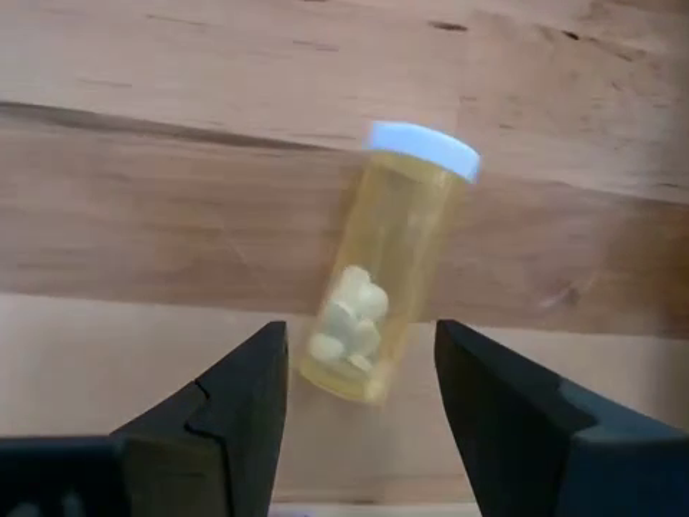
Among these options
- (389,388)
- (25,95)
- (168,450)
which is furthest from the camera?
(389,388)

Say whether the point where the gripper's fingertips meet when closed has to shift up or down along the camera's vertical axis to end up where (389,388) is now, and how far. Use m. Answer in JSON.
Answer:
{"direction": "down", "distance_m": 0.018}

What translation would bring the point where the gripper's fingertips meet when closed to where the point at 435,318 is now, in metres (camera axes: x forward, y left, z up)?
(0.025, -0.020, 0.002)

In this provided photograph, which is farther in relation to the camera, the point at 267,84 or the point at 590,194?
the point at 590,194

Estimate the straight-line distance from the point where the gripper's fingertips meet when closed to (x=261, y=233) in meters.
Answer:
0.038

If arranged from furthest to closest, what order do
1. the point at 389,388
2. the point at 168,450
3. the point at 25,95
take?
the point at 389,388 > the point at 25,95 > the point at 168,450

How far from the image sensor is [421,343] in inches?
5.27

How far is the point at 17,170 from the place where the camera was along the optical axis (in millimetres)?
103

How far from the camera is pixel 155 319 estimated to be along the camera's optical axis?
0.372ft

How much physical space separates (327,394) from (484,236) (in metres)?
0.063

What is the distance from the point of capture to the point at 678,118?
0.504 feet

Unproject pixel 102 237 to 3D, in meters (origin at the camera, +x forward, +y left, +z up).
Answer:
(0.109, 0.058, 0.005)

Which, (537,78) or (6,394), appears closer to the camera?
(6,394)

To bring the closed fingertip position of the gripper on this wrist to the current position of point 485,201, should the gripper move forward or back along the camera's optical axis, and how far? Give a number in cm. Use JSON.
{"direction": "forward", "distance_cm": 2.7}

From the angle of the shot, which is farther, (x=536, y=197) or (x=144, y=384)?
(x=536, y=197)

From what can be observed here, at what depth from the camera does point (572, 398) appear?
0.228 feet

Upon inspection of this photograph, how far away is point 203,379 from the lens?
0.073 metres

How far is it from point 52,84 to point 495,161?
117mm

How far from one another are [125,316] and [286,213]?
47 mm

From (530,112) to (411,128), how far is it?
43mm

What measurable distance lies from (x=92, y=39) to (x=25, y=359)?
7.7cm

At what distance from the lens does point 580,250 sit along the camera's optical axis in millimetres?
146

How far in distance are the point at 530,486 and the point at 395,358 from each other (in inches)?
2.40

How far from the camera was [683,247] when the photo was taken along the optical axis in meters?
0.158

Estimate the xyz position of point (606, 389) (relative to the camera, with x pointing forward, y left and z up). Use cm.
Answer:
(15.3, -8.4, -4.2)

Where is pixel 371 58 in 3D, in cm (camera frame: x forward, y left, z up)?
(12.4, -0.7, 5.3)

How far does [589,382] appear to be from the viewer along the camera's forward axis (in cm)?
15.1
